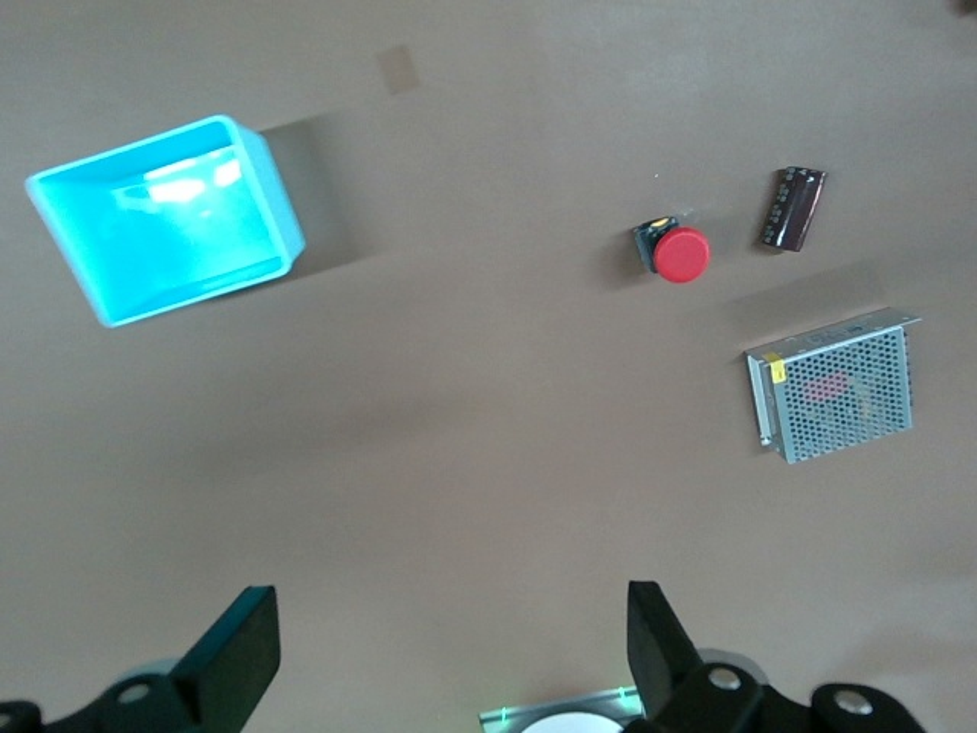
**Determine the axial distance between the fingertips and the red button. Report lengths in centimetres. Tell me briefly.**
Looks like 25.8 cm.

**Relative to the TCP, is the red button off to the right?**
Yes.

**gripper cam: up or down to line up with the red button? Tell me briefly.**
Up, in its own frame.

